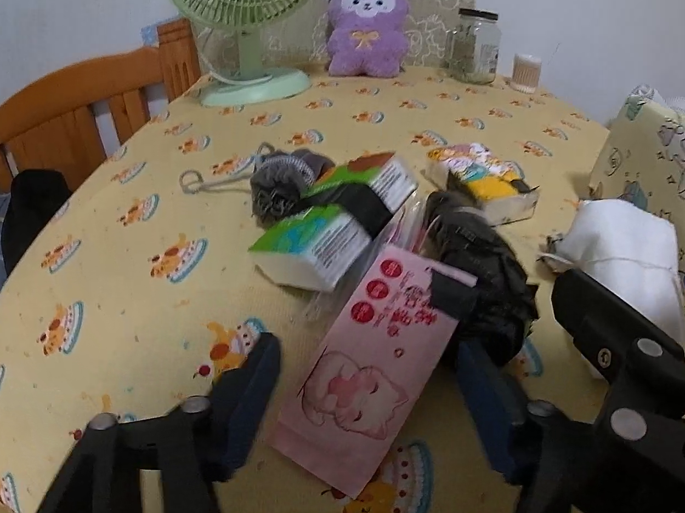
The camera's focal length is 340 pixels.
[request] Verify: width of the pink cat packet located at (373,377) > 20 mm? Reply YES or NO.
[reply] YES
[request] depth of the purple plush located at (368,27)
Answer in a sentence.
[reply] In camera coordinates, the purple plush located at (368,27) has a depth of 465 mm.
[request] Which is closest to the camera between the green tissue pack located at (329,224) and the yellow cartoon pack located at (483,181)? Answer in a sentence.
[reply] Out of the green tissue pack located at (329,224) and the yellow cartoon pack located at (483,181), closest to the camera is the green tissue pack.
